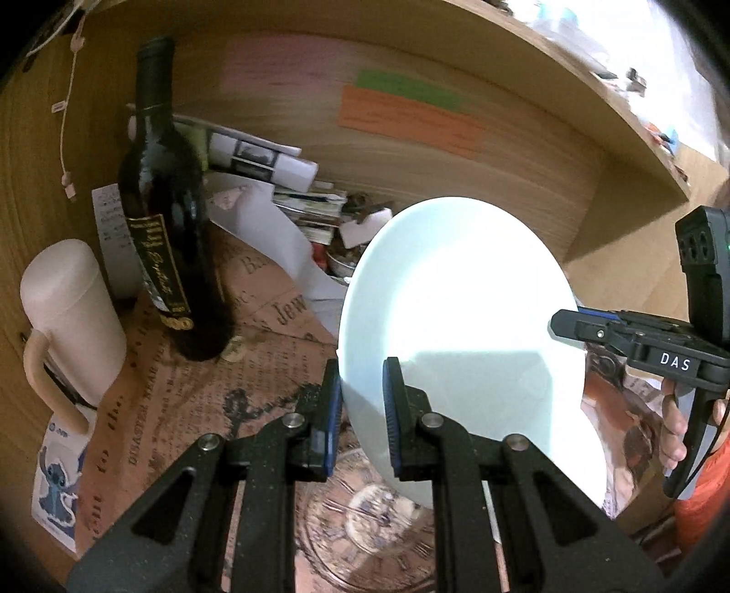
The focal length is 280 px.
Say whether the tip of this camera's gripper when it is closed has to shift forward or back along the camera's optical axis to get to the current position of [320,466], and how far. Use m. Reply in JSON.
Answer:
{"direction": "back", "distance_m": 0.067}

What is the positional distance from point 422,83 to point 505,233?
28.4 centimetres

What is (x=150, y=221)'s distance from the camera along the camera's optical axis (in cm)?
15.0

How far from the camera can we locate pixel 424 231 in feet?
0.477

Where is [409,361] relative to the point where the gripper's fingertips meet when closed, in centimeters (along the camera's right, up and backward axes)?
(2.3, 0.1, -0.8)

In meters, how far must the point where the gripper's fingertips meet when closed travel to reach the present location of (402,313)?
0.034

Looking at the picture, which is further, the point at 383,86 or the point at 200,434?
the point at 383,86

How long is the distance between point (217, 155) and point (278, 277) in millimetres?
142

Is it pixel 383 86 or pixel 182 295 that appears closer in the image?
pixel 182 295

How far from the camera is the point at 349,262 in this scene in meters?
0.361

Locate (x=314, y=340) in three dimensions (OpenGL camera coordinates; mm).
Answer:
(-53, -49, -290)

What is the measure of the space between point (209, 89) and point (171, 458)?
0.433 m

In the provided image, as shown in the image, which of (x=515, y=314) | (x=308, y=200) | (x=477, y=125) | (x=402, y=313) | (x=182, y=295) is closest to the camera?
(x=402, y=313)

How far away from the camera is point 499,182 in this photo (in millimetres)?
403

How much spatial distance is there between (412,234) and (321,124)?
0.938 ft

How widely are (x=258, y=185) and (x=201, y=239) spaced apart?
8.4 centimetres

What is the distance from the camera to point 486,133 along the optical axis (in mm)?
348

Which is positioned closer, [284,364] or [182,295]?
[182,295]

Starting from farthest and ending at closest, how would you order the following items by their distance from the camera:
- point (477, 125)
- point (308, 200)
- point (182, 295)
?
point (477, 125)
point (308, 200)
point (182, 295)

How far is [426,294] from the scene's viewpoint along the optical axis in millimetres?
150

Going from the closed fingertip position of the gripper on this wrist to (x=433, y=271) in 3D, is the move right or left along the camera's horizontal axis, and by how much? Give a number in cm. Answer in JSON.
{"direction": "right", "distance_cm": 3.9}

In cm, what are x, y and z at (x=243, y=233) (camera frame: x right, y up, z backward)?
(-11.7, 5.9, -25.2)

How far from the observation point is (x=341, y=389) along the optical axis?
103 mm

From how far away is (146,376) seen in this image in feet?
0.686

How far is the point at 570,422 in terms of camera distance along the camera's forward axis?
135mm

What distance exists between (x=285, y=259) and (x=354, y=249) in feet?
0.372

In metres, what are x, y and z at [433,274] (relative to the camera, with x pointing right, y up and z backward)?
(0.038, 0.011, -0.153)
